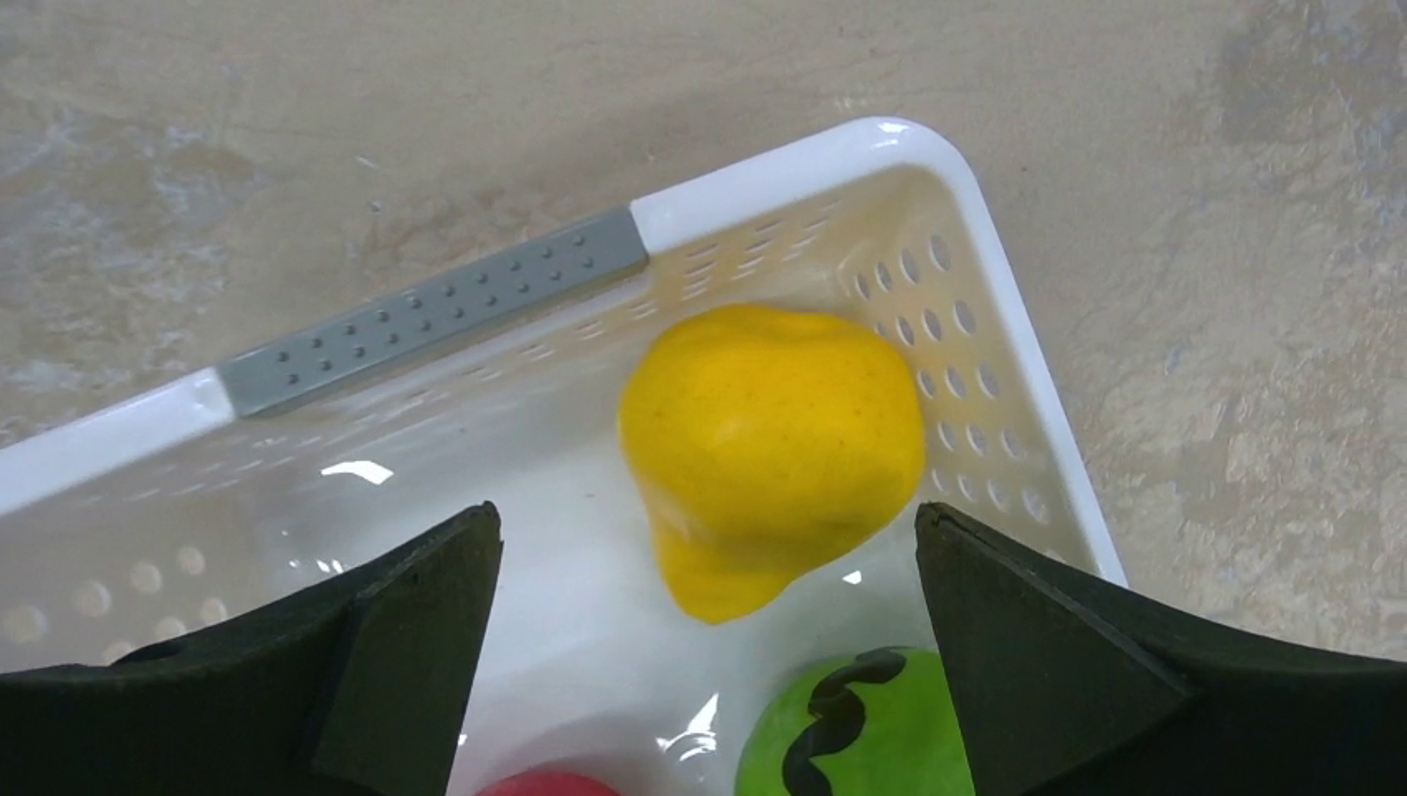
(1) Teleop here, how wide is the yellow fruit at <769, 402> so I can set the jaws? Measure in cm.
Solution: 6.7 cm
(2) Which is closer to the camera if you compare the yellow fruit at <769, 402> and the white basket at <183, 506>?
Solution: The yellow fruit
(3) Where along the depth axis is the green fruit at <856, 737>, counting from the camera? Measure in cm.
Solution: 16.1 cm
